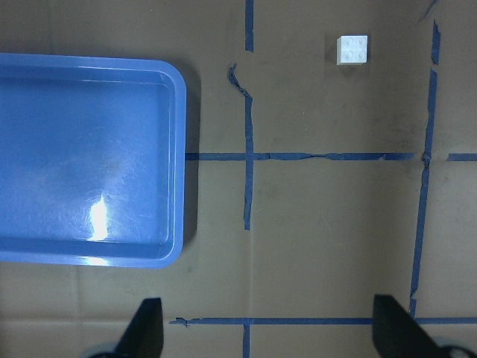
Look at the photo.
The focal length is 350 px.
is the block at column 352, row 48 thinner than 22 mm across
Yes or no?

No

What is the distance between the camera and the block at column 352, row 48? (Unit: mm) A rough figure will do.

That's 420 mm.

